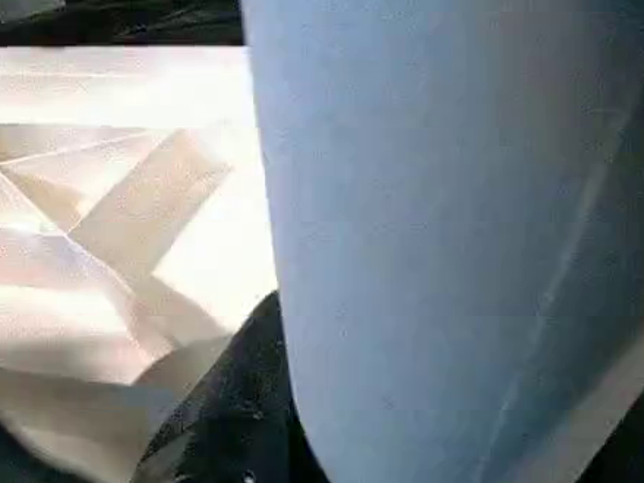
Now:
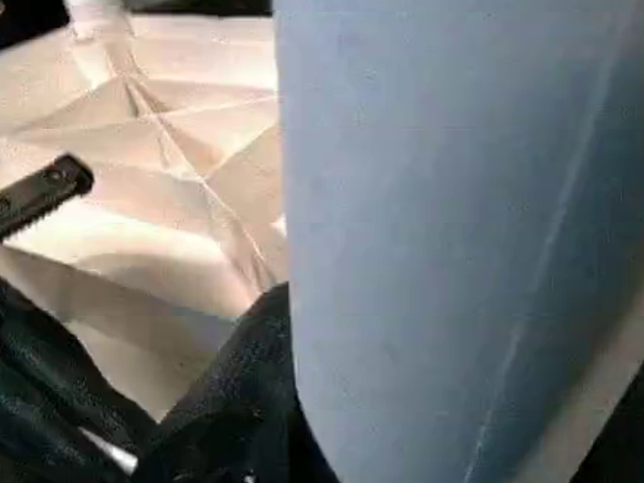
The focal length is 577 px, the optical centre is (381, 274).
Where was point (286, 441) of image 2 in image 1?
on the gripper
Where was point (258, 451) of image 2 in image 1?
on the gripper
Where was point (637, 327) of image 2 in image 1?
on the gripper
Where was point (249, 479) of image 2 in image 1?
on the gripper
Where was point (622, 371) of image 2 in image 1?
on the gripper
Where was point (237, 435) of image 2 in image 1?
on the gripper
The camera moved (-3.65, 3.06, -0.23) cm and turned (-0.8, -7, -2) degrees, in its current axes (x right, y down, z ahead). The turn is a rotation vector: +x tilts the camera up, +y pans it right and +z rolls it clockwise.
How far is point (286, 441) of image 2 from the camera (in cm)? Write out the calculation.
In image 1: it moves with the camera, so can't triangulate
Depth ≈ 7.1 cm
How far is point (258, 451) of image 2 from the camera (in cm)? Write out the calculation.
In image 1: it moves with the camera, so can't triangulate
Depth ≈ 6.7 cm
